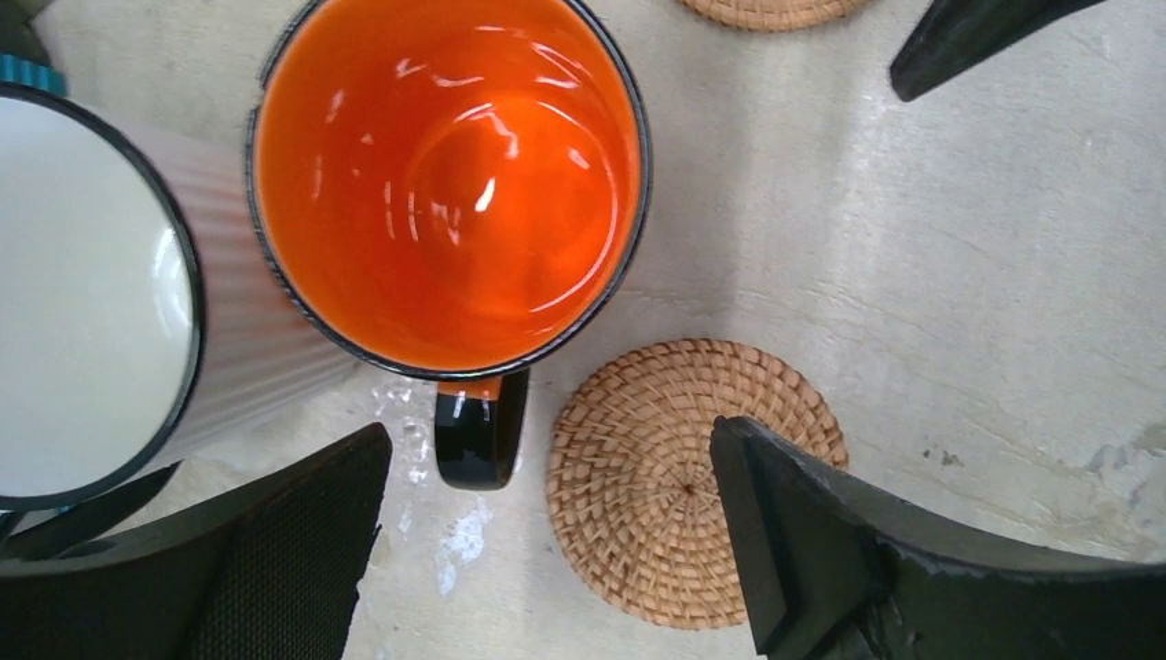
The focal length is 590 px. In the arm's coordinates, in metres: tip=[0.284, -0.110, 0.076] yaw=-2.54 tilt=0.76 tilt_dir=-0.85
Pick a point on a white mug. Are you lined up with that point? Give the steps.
White mug: pixel (160, 343)
Spot straight below the gripper: (587, 393)
Gap right in the picture ~ -0.081 m
Gap up in the picture ~ 0.025 m
Picture right, in the arm's axes = (cos(yaw), sin(yaw)) = (cos(-2.54), sin(-2.54)) = (-0.824, -0.566)
Picture up, in the arm's axes = (-sin(yaw), cos(yaw)) = (0.566, -0.824)
Move = gap right * picture right + gap up * picture up = -0.081 * (-0.824, -0.566) + 0.025 * (0.566, -0.824) = (0.081, 0.025) m
New position = tip + move = (0.284, -0.110) + (0.081, 0.025) = (0.365, -0.085) m
Distance to move = sqrt(0.081**2 + 0.025**2) = 0.085 m
Lined up (within 0.02 m)? 0.085 >= 0.02, so no
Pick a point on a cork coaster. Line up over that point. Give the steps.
Cork coaster: pixel (633, 498)
Spot straight below the gripper: (587, 393)
Gap right in the picture ~ 0.017 m
Gap up in the picture ~ -0.037 m
Picture right, in the arm's axes = (cos(yaw), sin(yaw)) = (cos(-2.54), sin(-2.54)) = (-0.824, -0.566)
Picture up, in the arm's axes = (-sin(yaw), cos(yaw)) = (0.566, -0.824)
Move = gap right * picture right + gap up * picture up = 0.017 * (-0.824, -0.566) + (-0.037) * (0.566, -0.824) = (-0.035, 0.021) m
New position = tip + move = (0.284, -0.110) + (-0.035, 0.021) = (0.249, -0.089) m
Distance to move = sqrt((-0.035)**2 + 0.021**2) = 0.041 m
Lined up to begin with (within 0.02 m)? 0.041 >= 0.02, so no
